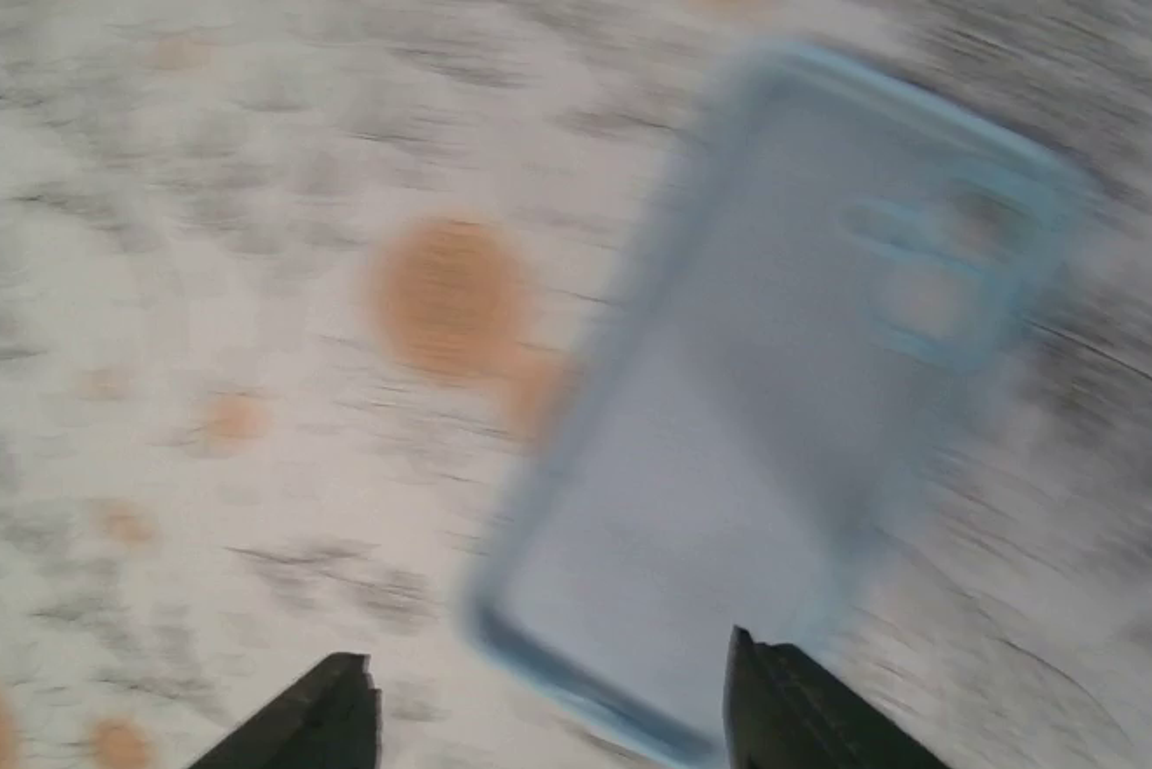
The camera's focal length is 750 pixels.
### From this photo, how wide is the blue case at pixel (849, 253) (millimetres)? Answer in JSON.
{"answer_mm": 78}

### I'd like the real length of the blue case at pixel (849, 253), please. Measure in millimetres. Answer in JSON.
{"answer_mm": 161}

